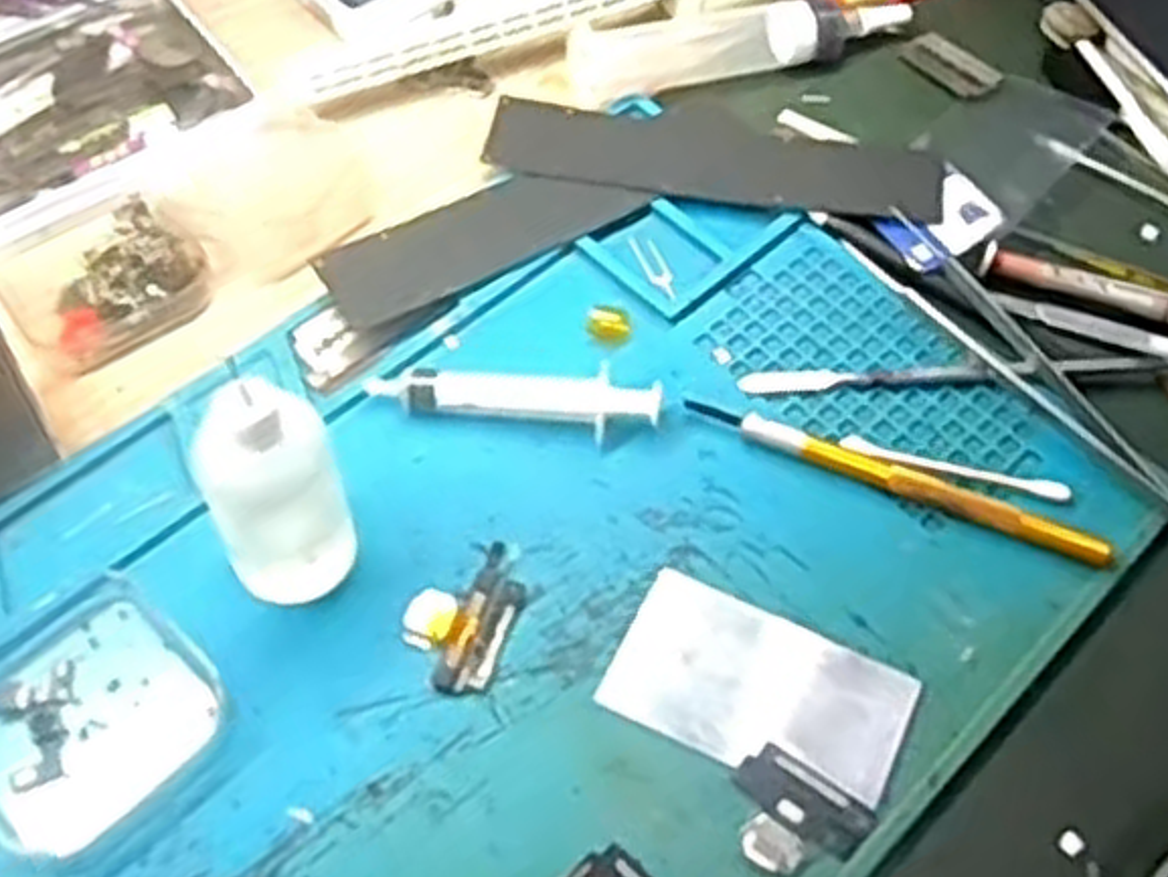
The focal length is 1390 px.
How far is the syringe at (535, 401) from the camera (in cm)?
44.0
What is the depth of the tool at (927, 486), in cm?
43.1
